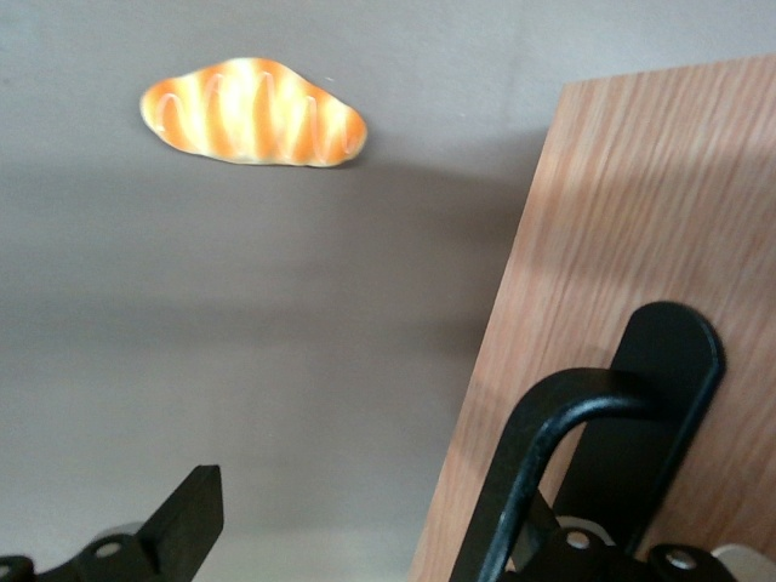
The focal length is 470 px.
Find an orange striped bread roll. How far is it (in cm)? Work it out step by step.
Position in the image: (252, 112)
Edges: (139, 107), (360, 115)
Apparent size = √((360 − 139)² + (115 − 107)²) = 221 px
Real size ≈ 13.3 cm
Distance from the camera = focal length × real size ÷ apparent size = 470 × 13.3 ÷ 221 = 28.3 cm
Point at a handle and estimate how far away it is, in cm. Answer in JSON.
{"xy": [546, 450], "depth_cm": 11.6}
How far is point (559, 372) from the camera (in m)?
0.13
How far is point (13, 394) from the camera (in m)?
0.35
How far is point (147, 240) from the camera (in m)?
0.33
